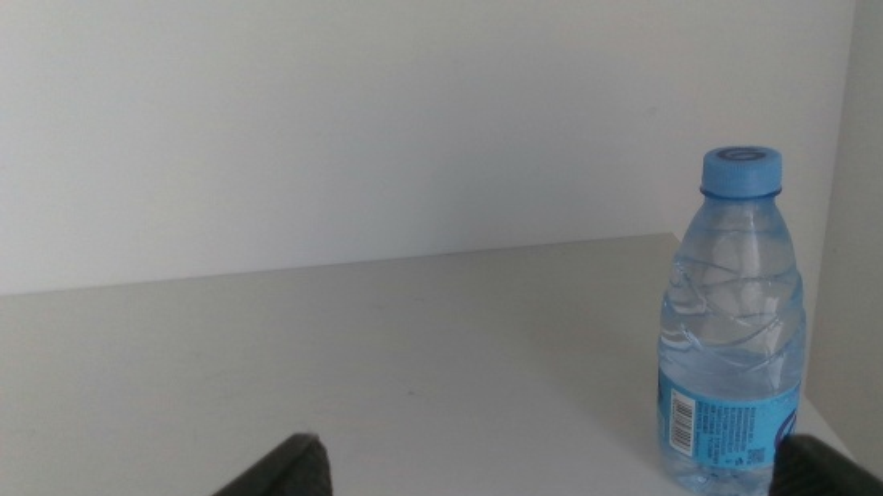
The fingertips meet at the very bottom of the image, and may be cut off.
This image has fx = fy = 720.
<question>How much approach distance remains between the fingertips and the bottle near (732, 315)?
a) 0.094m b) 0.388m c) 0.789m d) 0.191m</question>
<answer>d</answer>
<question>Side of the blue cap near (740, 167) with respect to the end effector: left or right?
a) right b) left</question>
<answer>a</answer>
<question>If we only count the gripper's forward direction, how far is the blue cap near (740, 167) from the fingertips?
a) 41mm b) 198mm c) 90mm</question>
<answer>b</answer>
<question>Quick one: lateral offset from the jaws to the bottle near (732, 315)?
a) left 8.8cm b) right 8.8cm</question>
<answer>b</answer>
